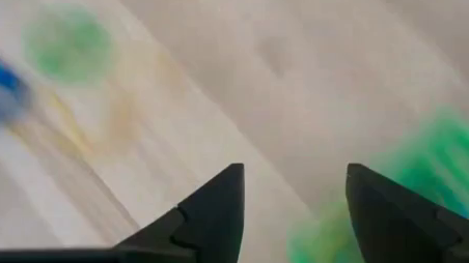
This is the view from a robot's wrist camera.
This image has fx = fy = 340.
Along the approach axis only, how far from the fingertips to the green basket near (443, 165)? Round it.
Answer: around 10 centimetres
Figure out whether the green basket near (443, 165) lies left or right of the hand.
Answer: right
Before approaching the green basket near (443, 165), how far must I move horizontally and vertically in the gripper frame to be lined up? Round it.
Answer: right: 11 centimetres; down: 5 centimetres
